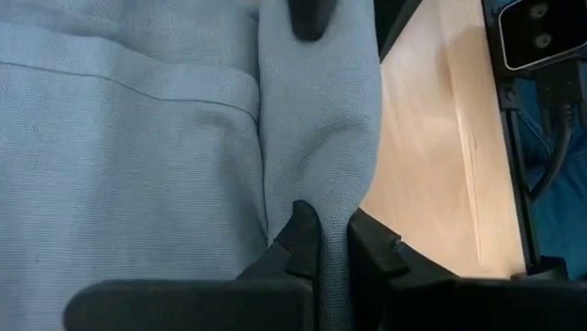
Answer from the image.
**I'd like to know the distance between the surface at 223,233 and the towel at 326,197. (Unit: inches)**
Estimated: 1.6 inches.

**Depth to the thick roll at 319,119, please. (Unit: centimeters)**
Looks like 10.5 centimeters.

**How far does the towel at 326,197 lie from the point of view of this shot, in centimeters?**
Close to 9.2 centimeters.

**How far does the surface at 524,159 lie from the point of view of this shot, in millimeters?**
Maybe 203 millimeters.

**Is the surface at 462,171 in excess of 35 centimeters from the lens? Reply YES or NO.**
NO.

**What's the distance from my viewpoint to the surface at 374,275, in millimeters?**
Estimated at 64 millimeters.

